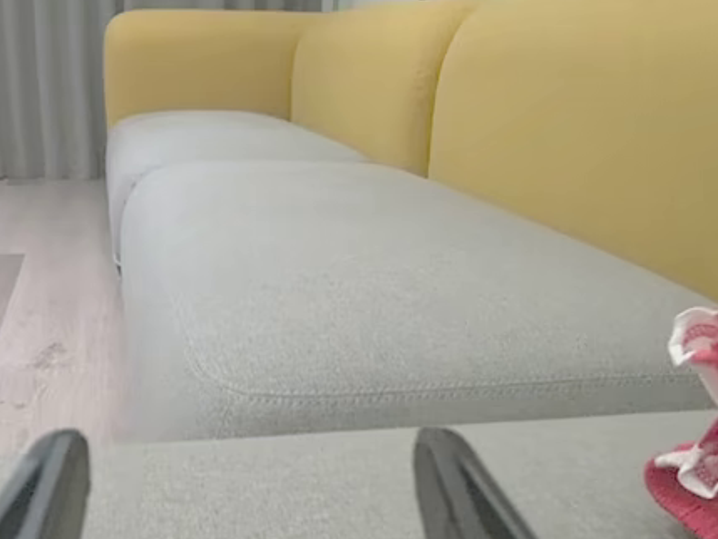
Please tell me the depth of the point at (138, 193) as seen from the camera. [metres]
About 1.473 metres
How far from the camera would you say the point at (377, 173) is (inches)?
About 61.5 inches
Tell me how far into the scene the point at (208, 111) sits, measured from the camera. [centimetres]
About 285.2 centimetres
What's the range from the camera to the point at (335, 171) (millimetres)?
About 1503 millimetres
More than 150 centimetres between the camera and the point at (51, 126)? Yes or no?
Yes
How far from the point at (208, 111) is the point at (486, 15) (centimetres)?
About 145.7 centimetres
